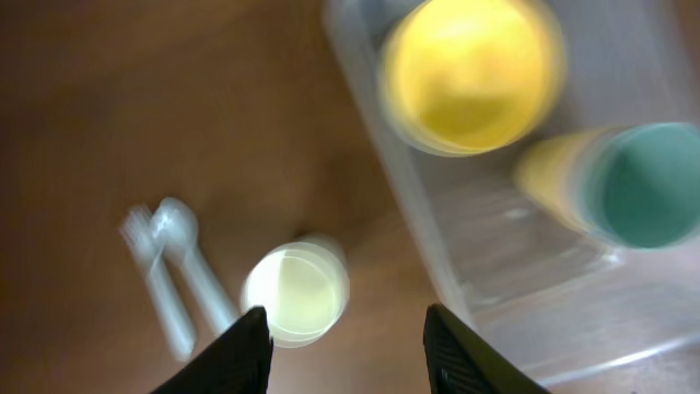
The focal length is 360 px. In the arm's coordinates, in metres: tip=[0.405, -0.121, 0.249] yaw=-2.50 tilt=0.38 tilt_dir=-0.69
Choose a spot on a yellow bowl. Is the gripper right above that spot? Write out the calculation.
Yellow bowl: pixel (473, 71)
Spot straight below the gripper: (375, 210)
Gap right in the image ≈ 0.083 m
Gap up in the image ≈ 0.125 m
Image right, in the arm's axes = (cos(yaw), sin(yaw)) = (cos(-2.50), sin(-2.50)) = (-0.801, -0.598)
Image up, in the arm's axes = (-sin(yaw), cos(yaw)) = (0.598, -0.801)
Move = gap right × image right + gap up × image up = 0.083 × (-0.801, -0.598) + 0.125 × (0.598, -0.801) = (0.008, -0.150) m
New position = tip + move = (0.405, -0.121) + (0.008, -0.150) = (0.413, -0.271) m
Length of the move = √(0.008² + (-0.150)²) = 0.150 m
Lined up (within 0.02 m)? 0.150 ≥ 0.02, so no
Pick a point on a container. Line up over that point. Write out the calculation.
Container: pixel (298, 282)
Spot straight below the gripper: (375, 210)
Gap right in the image ≈ -0.062 m
Gap up in the image ≈ -0.053 m
Image right, in the arm's axes = (cos(yaw), sin(yaw)) = (cos(-2.50), sin(-2.50)) = (-0.801, -0.598)
Image up, in the arm's axes = (-sin(yaw), cos(yaw)) = (0.598, -0.801)
Move = gap right × image right + gap up × image up = -0.062 × (-0.801, -0.598) + (-0.053) × (0.598, -0.801) = (0.018, 0.080) m
New position = tip + move = (0.405, -0.121) + (0.018, 0.080) = (0.423, -0.041) m
Length of the move = √(0.018² + 0.080²) = 0.082 m
Lined up before moving (within 0.02 m)? 0.082 ≥ 0.02, so no
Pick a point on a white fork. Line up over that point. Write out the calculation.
White fork: pixel (147, 251)
Spot straight below the gripper: (375, 210)
Gap right in the image ≈ -0.241 m
Gap up in the image ≈ -0.047 m
Image right, in the arm's axes = (cos(yaw), sin(yaw)) = (cos(-2.50), sin(-2.50)) = (-0.801, -0.598)
Image up, in the arm's axes = (-sin(yaw), cos(yaw)) = (0.598, -0.801)
Move = gap right × image right + gap up × image up = -0.241 × (-0.801, -0.598) + (-0.047) × (0.598, -0.801) = (0.165, 0.182) m
New position = tip + move = (0.405, -0.121) + (0.165, 0.182) = (0.570, 0.061) m
Length of the move = √(0.165² + 0.182²) = 0.246 m
Lined up before moving (within 0.02 m)? 0.246 ≥ 0.02, so no
